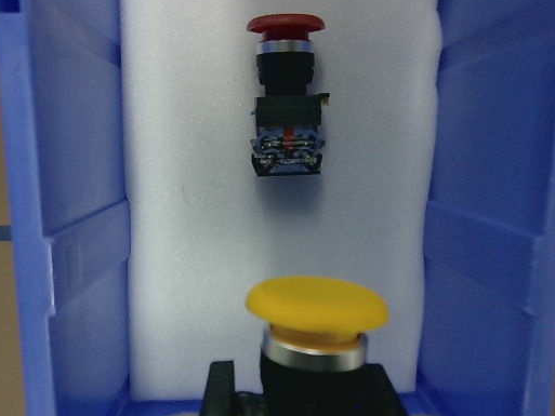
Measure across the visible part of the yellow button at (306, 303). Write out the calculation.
Actual span ≈ 4.5 cm
Opposite edges: (248, 298), (388, 312)
Span in the image = sqrt((388 - 248)^2 + (312 - 298)^2) = 141 px
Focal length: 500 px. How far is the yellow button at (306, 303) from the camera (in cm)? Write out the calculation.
Depth = focal length * actual span / span in the image = 500 * 4.5 / 141 = 16.0 cm
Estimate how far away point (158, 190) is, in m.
0.28
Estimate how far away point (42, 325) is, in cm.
20.1
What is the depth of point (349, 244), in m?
0.29
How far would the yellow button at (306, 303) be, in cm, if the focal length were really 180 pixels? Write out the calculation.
Depth = focal length * actual span / span in the image = 180 * 4.5 / 141 = 5.7 cm
